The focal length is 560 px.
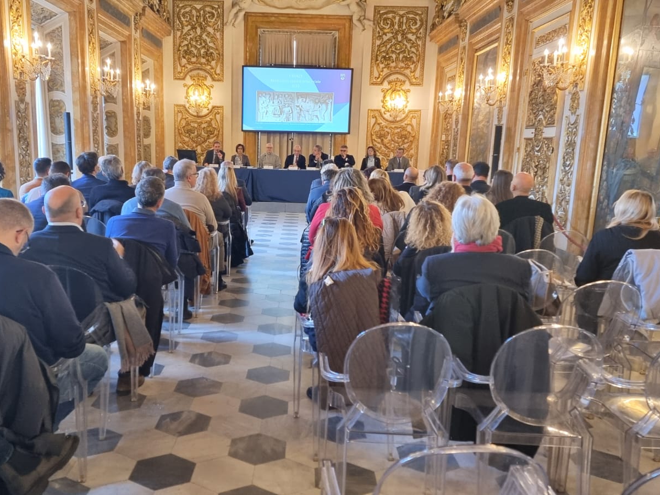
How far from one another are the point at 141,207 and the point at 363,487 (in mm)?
2238

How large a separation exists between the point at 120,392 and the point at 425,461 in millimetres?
2458

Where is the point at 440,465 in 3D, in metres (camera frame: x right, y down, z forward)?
(0.41, 0.82, 2.14)

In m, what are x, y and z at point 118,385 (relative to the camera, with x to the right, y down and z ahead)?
(-1.35, 0.89, 3.49)

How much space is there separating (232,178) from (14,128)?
2.44m

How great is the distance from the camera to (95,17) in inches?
337

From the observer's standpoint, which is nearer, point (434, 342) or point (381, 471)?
point (434, 342)

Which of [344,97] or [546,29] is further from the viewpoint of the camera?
[344,97]

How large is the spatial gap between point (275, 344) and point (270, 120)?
33.1 feet

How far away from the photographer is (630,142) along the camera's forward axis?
18.7ft

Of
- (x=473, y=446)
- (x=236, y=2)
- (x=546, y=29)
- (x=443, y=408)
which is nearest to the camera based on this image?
(x=473, y=446)

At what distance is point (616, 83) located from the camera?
6.02 m

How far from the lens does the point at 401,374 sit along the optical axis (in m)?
2.27

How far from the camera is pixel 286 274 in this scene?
667 centimetres

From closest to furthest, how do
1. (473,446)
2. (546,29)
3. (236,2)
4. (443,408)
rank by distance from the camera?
(473,446), (443,408), (546,29), (236,2)

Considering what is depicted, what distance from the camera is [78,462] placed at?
2.60 m

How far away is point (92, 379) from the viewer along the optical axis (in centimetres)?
262

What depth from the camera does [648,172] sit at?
5382 mm

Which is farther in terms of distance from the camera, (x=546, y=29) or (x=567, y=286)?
(x=546, y=29)

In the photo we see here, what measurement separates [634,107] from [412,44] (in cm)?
884

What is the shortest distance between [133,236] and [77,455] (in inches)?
56.3

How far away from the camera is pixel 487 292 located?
2325mm

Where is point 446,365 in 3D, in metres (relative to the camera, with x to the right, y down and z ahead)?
(0.44, 0.45, 2.16)
